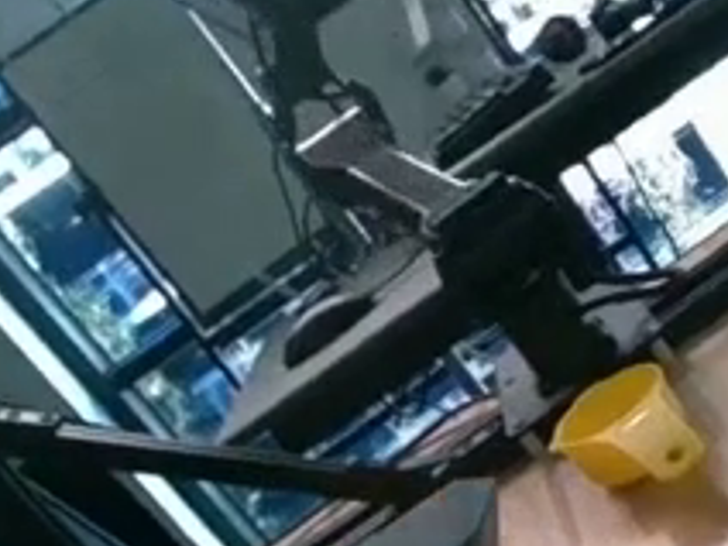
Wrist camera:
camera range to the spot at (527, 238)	73 cm
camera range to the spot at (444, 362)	116 cm
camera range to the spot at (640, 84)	111 cm
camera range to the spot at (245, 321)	348 cm
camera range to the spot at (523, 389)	79 cm
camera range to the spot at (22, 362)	358 cm
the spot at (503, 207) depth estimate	74 cm
